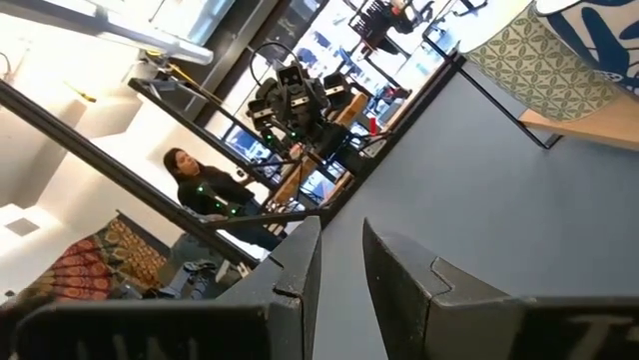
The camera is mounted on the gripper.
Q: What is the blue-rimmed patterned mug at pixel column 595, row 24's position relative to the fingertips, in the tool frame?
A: 14cm to the right, 7cm up, 9cm forward
